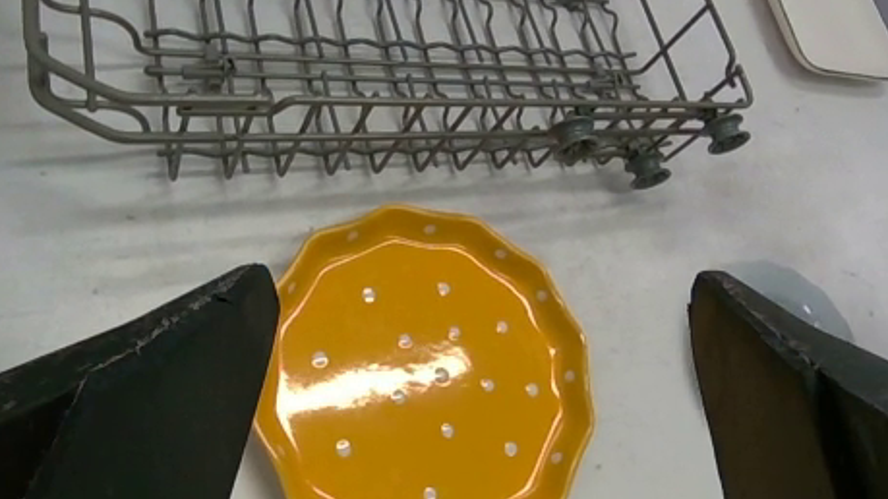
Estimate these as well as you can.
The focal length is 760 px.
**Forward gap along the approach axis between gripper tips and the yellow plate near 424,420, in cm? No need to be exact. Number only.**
9

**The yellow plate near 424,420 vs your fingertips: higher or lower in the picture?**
lower

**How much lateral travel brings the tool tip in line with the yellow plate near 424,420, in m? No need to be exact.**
0.04 to the left

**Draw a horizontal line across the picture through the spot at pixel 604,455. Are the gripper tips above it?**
yes

